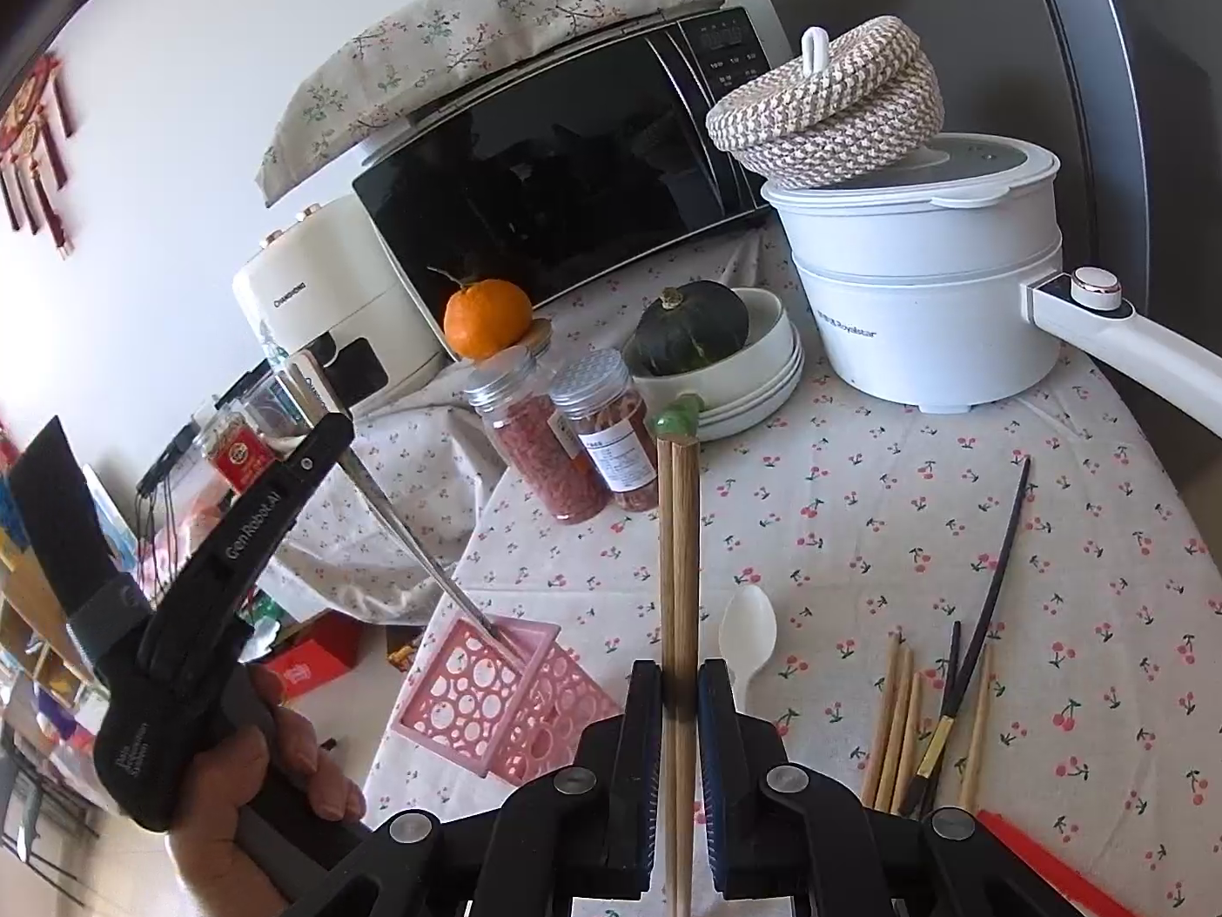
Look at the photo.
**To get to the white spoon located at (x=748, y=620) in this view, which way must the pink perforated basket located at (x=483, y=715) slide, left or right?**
right

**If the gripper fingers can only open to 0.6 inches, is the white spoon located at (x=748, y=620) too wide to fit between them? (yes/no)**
Yes.

